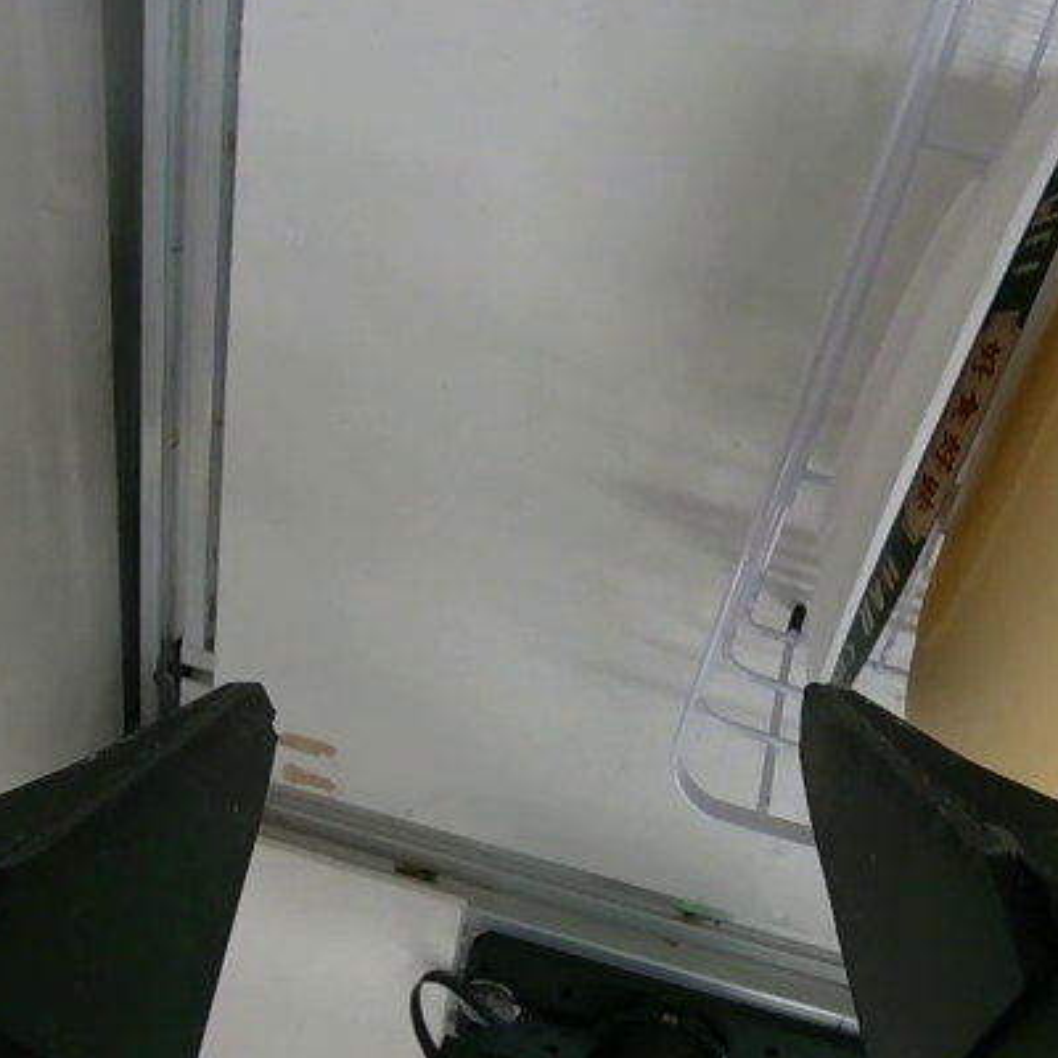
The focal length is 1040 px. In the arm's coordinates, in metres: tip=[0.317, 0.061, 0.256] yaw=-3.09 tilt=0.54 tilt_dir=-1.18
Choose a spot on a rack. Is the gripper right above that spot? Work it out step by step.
Rack: pixel (1011, 11)
Where the gripper would land: (688, 389)
Error right in the picture ≈ 0.093 m
Error up in the picture ≈ 0.116 m
Picture right, in the arm's axes = (cos(yaw), sin(yaw)) = (cos(-3.09), sin(-3.09)) = (-0.999, -0.052)
Picture up, in the arm's axes = (-sin(yaw), cos(yaw)) = (0.052, -0.999)
Move = error right × picture right + error up × picture up = 0.093 × (-0.999, -0.052) + 0.116 × (0.052, -0.999) = (-0.087, -0.121) m
New position = tip + move = (0.317, 0.061) + (-0.087, -0.121) = (0.230, -0.060) m
Length of the move = √((-0.087)² + (-0.121)²) = 0.149 m
Lined up (within 0.02 m)? 0.149 ≥ 0.02, so no
